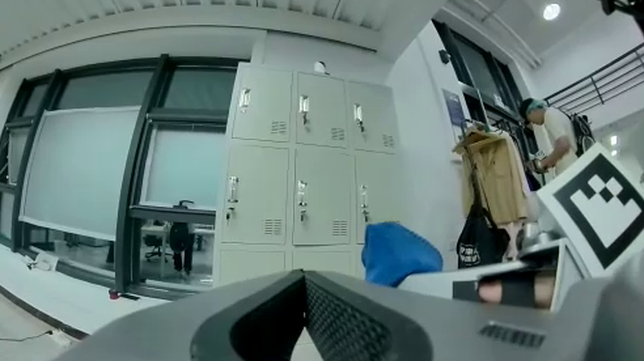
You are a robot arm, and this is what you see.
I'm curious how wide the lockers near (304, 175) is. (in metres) 0.27 metres
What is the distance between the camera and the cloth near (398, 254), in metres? Roughly 0.13 metres.
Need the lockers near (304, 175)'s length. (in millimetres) My estimate is 442 millimetres.
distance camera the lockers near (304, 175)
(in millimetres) Roughly 879 millimetres from the viewpoint.
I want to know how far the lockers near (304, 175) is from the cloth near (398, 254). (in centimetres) Roughly 75 centimetres.
